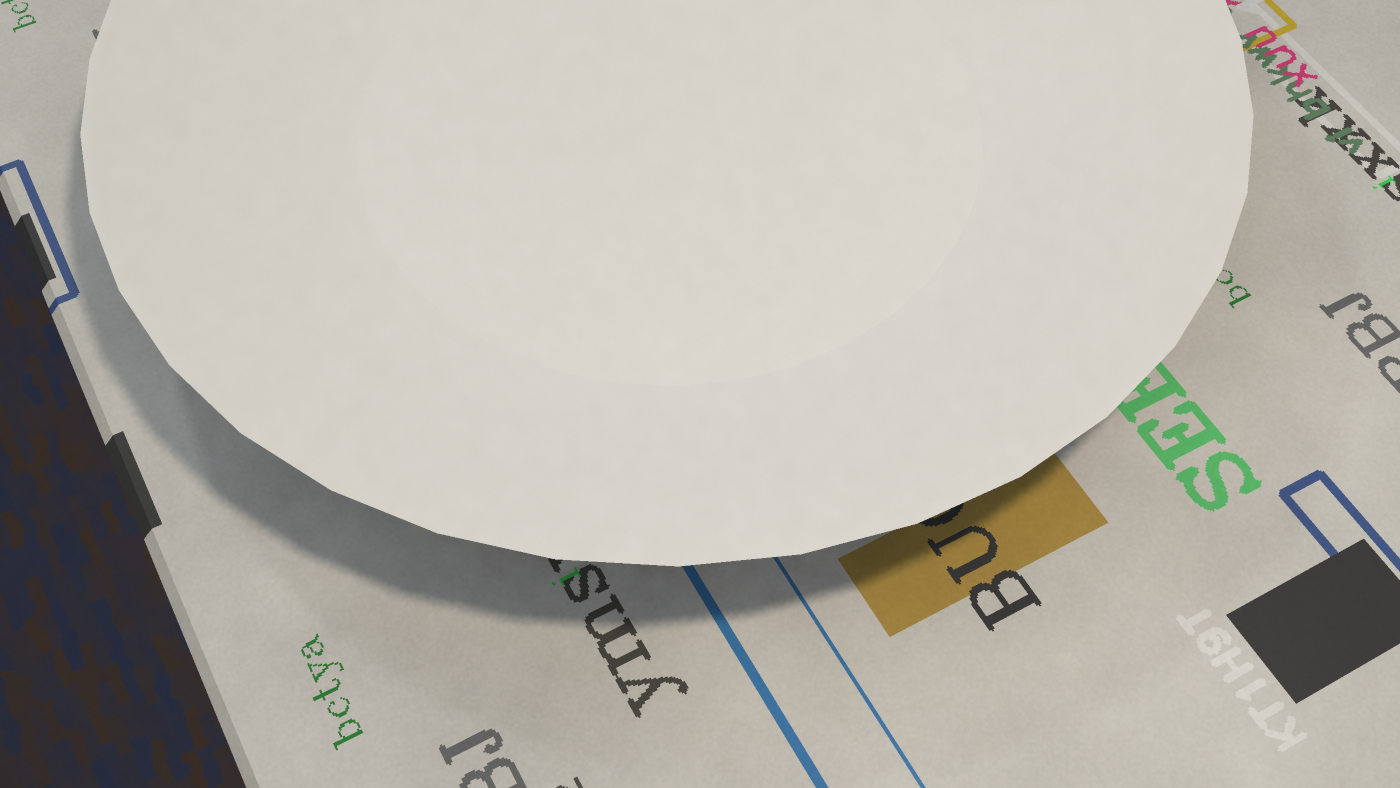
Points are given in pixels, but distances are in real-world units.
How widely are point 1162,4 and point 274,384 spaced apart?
18.3cm

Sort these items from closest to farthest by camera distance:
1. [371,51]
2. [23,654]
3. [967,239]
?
[967,239]
[371,51]
[23,654]

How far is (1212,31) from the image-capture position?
311mm

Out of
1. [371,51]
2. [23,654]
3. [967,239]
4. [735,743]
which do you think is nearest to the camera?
[735,743]

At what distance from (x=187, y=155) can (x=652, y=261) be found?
0.088m

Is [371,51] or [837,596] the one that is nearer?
[837,596]

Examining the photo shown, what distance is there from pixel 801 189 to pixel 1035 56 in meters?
0.057

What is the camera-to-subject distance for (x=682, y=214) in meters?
0.312

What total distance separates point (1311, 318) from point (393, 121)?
180 mm

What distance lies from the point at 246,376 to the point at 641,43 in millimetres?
114

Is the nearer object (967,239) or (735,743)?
(735,743)

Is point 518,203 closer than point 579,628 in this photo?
No

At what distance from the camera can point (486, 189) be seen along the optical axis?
1.035 feet

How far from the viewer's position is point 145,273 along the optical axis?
28.0 centimetres

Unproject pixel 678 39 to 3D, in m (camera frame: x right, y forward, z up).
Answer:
(-0.004, 0.337, 0.073)

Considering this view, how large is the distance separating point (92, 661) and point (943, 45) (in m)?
1.090

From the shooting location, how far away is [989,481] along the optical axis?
25.7cm

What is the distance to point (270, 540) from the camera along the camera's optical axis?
27.9cm

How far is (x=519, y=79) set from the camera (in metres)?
0.331

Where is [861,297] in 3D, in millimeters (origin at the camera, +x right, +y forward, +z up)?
(30, 302, 18)

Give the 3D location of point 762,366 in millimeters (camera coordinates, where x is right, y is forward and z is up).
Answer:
(11, 293, 5)

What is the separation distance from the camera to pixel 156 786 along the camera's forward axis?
47.35 inches

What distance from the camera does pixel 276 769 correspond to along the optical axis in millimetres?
257
